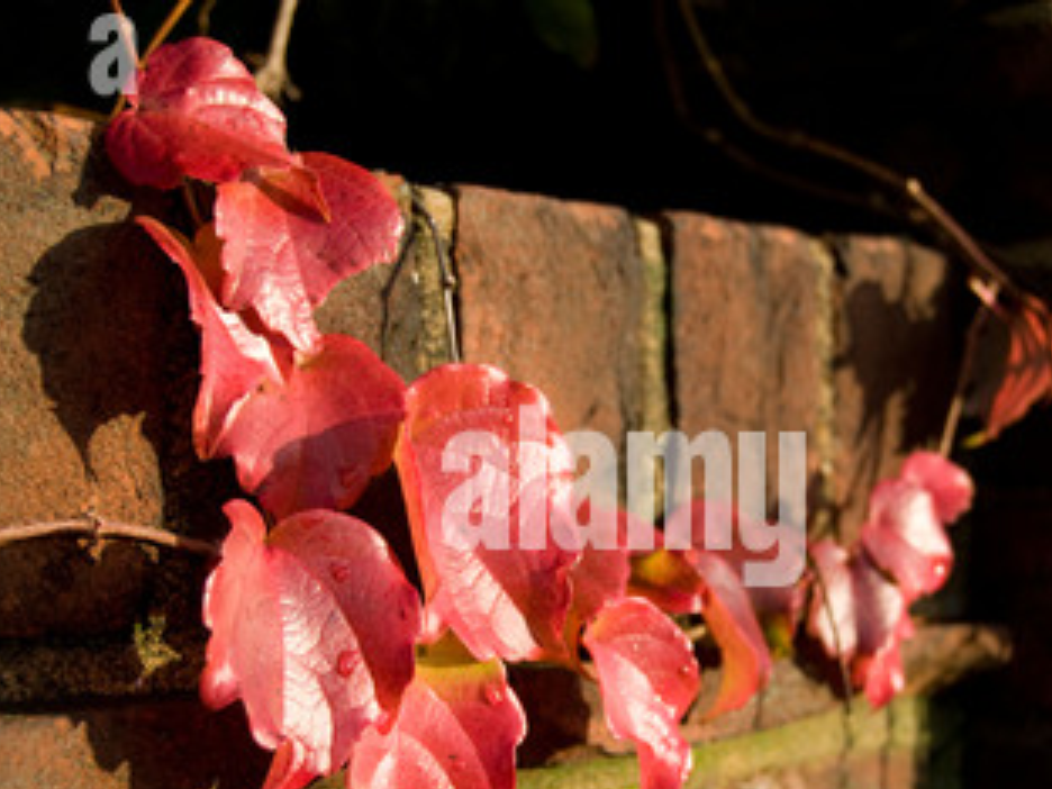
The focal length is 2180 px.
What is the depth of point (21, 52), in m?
0.664
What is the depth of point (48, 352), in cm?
50.7
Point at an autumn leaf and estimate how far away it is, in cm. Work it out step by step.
Position in the image: (308, 635)
Edge pixels: (301, 514), (311, 777)
Size in pixels = √((311 - 301)² + (777 - 514)²) = 263 px
Real size ≈ 6.1 cm
Depth = focal length · real size / size in pixels = 2180 · 6.1 / 263 = 50.6 cm
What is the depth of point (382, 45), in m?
0.711
